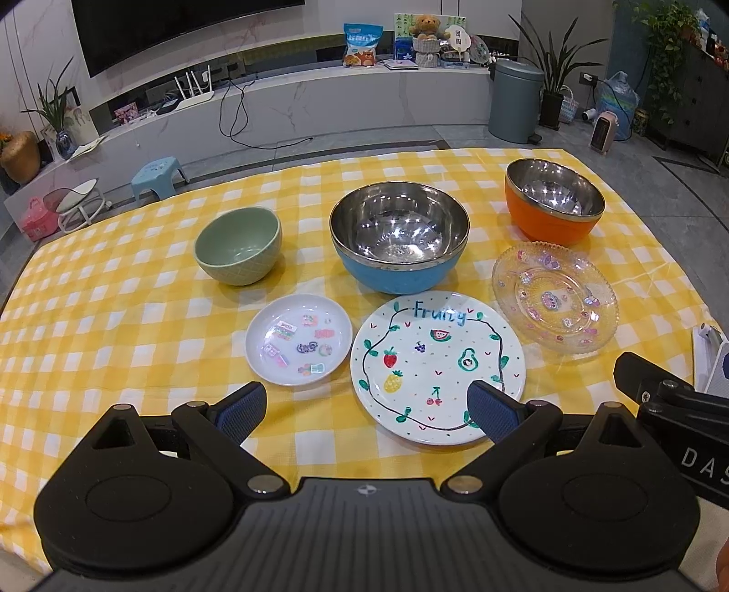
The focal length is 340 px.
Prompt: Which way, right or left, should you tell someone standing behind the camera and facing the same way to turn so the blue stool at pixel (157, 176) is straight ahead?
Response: left

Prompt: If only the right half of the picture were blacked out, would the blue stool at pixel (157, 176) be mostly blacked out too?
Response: no

